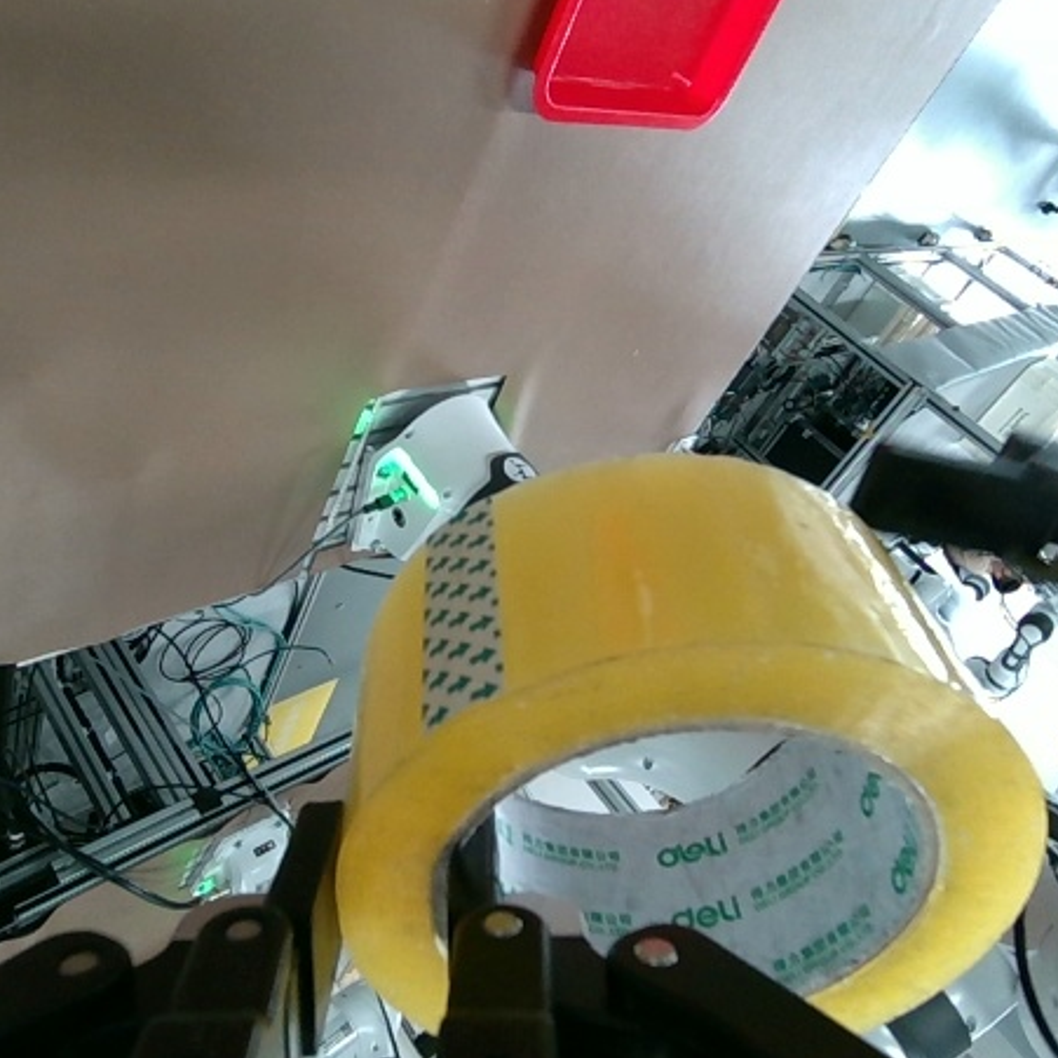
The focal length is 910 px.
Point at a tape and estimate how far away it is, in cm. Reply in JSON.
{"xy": [627, 604], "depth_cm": 11.8}
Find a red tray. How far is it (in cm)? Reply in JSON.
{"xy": [660, 17], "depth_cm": 76.8}
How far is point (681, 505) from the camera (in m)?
0.13
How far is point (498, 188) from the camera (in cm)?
79.9
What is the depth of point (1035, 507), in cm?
32.6
